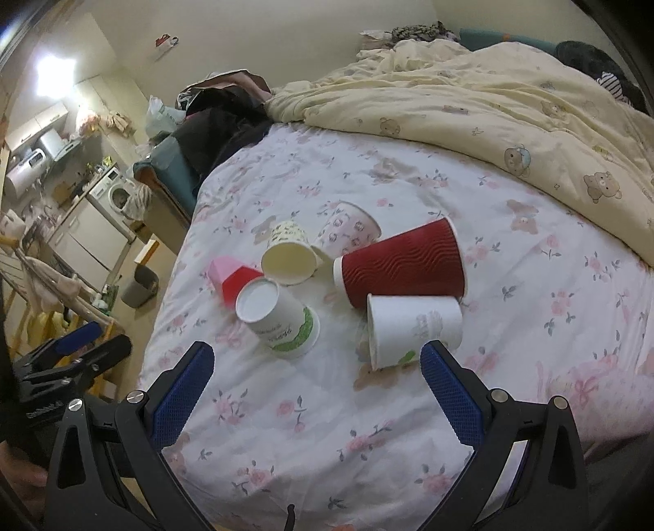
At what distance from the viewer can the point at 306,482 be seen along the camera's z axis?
0.544ft

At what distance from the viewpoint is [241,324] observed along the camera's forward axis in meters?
0.331

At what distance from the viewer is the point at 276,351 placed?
0.275 m

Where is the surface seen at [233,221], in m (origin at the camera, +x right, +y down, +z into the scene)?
(-0.171, -0.104, 0.489)

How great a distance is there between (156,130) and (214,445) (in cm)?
133.1

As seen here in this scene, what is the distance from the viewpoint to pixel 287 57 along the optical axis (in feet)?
3.648

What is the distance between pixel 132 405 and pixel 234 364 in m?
0.248

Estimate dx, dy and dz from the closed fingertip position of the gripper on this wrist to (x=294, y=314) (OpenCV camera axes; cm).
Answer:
(-2.4, 0.6, 12.1)

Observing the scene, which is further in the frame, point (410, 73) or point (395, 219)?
point (410, 73)

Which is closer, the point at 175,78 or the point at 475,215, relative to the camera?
the point at 475,215

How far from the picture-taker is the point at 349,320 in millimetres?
280

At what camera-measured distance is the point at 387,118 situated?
1.472 ft

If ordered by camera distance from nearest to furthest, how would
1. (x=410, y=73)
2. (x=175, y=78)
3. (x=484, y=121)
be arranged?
(x=484, y=121)
(x=410, y=73)
(x=175, y=78)

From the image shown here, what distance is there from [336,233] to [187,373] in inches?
9.46

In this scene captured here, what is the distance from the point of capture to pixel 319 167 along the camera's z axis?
524mm

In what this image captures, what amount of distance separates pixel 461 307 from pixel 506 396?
193mm

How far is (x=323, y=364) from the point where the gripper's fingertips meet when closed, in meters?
0.142

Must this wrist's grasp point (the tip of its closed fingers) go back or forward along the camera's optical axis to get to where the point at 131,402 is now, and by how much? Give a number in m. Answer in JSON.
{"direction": "back", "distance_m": 0.069}

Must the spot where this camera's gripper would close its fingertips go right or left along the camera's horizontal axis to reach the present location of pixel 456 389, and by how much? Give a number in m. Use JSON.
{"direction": "right", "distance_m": 0.050}

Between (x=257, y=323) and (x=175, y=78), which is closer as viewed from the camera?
(x=257, y=323)

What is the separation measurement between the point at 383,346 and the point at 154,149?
73.3 centimetres

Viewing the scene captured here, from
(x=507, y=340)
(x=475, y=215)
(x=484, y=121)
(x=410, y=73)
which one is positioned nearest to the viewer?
(x=507, y=340)

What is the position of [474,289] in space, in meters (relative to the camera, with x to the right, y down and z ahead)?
(0.172, 0.019, 0.236)

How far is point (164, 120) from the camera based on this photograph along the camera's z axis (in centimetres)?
89.2

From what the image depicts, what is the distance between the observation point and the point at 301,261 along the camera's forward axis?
1.058 ft

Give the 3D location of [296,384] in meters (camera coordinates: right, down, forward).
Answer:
(-0.023, 0.121, 0.252)

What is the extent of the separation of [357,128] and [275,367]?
1.796 feet
